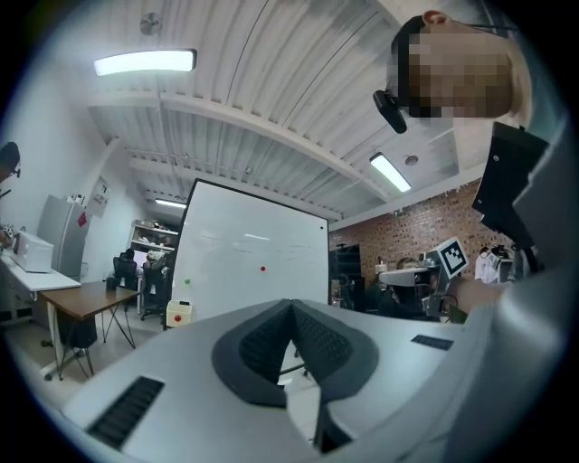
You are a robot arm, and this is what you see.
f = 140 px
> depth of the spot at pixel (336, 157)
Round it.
242cm
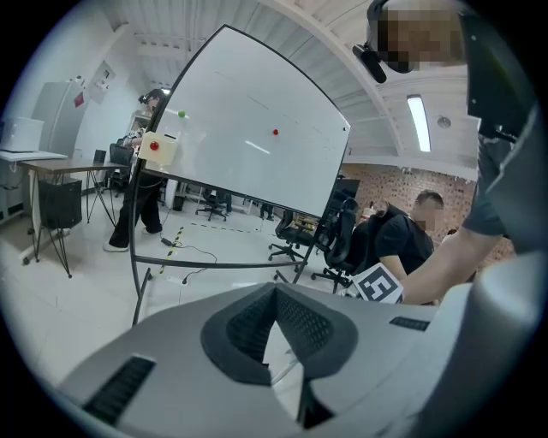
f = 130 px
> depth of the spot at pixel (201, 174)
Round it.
55cm
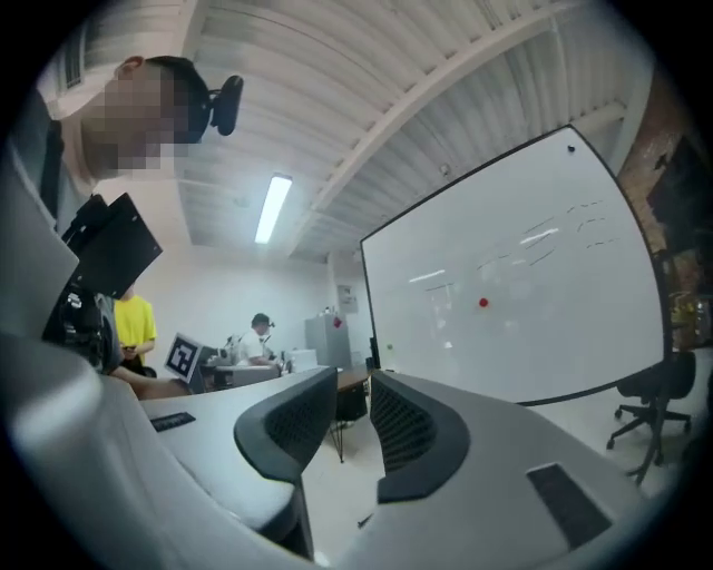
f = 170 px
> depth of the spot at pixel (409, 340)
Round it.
81cm
